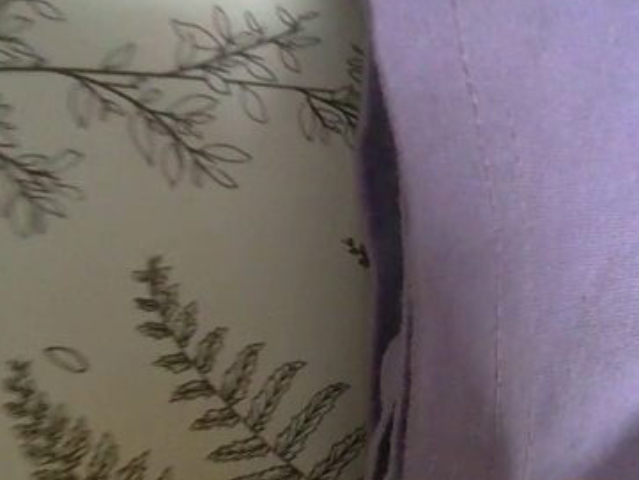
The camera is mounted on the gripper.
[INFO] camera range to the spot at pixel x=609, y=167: 11.6 cm
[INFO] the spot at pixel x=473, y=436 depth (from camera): 10.1 cm
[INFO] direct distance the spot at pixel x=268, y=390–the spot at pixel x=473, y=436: 3.1 cm
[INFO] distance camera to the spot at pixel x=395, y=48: 10.0 cm
